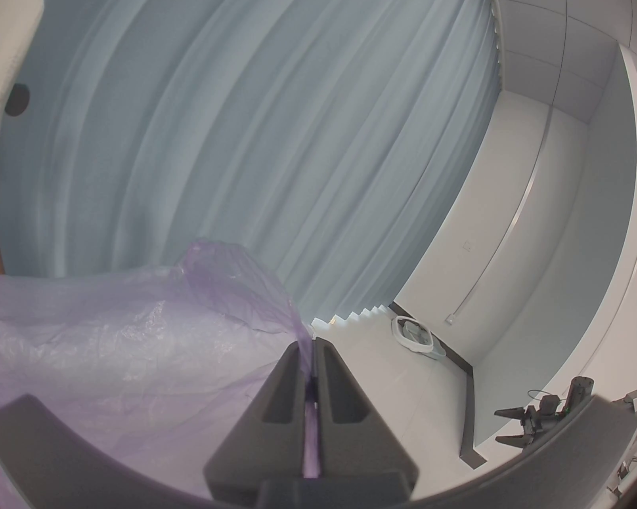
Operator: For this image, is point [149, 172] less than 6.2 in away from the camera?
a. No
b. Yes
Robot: a
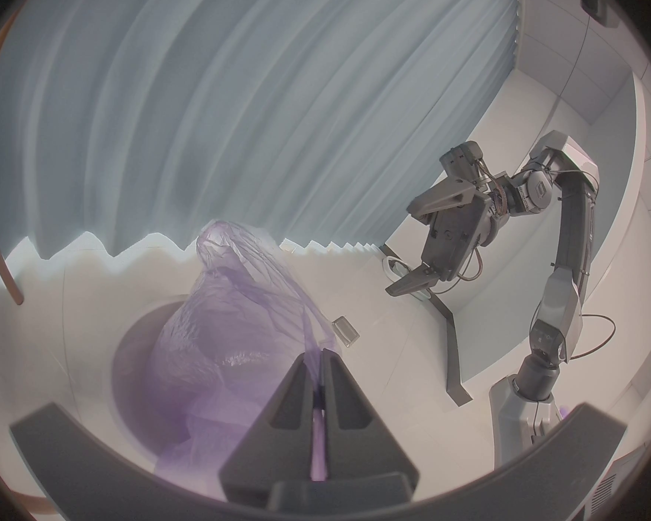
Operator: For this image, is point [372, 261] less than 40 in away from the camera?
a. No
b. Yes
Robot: a
